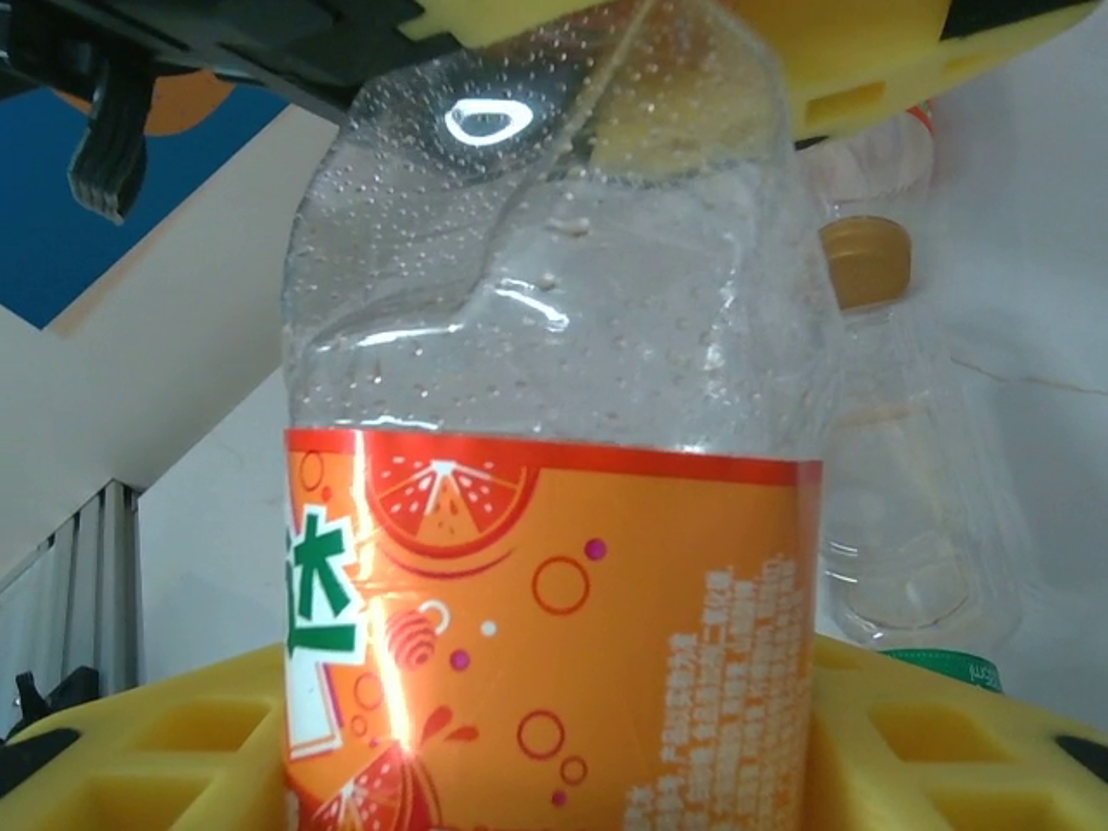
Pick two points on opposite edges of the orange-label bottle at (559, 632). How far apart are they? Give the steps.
Real size ≈ 4.7 cm
Endpoints: (290, 629), (810, 636)
Size in the image = sqrt((810 - 290)^2 + (636 - 629)^2) = 520 px
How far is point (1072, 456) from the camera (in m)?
0.221
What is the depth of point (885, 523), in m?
0.239
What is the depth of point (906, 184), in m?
0.308
